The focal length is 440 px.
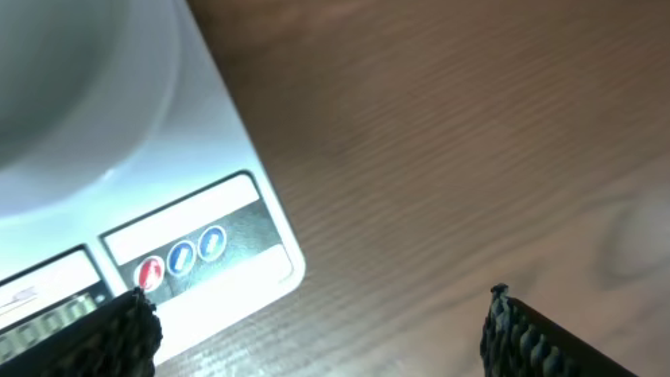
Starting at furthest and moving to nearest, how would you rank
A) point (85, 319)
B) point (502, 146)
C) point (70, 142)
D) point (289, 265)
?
point (502, 146)
point (289, 265)
point (70, 142)
point (85, 319)

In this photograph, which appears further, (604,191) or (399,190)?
(604,191)

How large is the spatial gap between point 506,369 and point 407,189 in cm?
15.3

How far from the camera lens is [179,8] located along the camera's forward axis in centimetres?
18.4

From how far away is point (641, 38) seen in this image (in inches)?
11.59

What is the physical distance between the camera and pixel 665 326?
295 millimetres

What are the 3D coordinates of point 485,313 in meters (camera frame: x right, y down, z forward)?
(0.086, 0.071, 0.254)

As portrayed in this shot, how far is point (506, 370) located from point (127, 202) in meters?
0.151

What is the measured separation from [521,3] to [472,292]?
0.178 meters

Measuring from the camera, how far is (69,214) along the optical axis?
0.561 feet

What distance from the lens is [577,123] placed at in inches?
10.89

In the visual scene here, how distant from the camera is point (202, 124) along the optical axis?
0.612ft

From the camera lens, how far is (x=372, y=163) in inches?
9.23

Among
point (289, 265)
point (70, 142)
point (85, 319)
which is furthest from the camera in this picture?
point (289, 265)

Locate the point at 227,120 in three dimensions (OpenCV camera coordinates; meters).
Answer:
(-0.047, -0.030, 0.190)

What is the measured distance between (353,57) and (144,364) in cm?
18.2

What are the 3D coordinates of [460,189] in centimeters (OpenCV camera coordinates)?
(7.1, 0.0, 25.1)

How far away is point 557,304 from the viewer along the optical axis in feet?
0.884

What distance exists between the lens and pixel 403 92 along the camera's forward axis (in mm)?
241

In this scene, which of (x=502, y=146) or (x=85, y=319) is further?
(x=502, y=146)

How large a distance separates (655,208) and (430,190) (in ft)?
0.551

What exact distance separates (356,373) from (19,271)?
0.527 ft

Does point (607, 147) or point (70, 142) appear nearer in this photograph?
point (70, 142)
